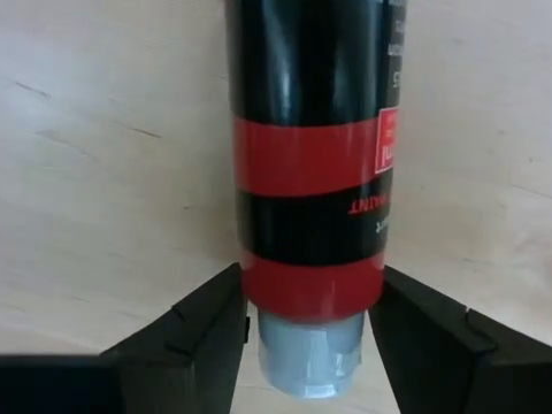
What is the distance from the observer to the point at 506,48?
0.288 ft

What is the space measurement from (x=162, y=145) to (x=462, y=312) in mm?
81

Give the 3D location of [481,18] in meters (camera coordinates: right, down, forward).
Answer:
(0.047, -0.044, 0.086)

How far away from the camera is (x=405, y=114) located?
9.4 cm

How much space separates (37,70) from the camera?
0.094 m

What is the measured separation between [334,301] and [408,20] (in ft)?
0.219

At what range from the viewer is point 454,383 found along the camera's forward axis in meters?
0.064

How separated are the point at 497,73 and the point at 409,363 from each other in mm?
71

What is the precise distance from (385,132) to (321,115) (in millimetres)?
14

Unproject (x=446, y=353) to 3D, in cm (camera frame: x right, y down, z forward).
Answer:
(3.1, 2.6, 6.6)

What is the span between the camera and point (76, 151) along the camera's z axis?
0.101 meters

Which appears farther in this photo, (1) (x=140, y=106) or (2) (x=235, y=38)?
(1) (x=140, y=106)

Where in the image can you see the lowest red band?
(307, 282)

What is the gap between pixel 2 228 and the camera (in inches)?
4.30

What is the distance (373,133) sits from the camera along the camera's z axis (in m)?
0.068

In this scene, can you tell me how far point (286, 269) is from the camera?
75 mm

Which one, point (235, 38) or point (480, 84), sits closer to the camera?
point (235, 38)

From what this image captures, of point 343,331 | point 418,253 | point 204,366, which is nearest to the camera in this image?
point 204,366
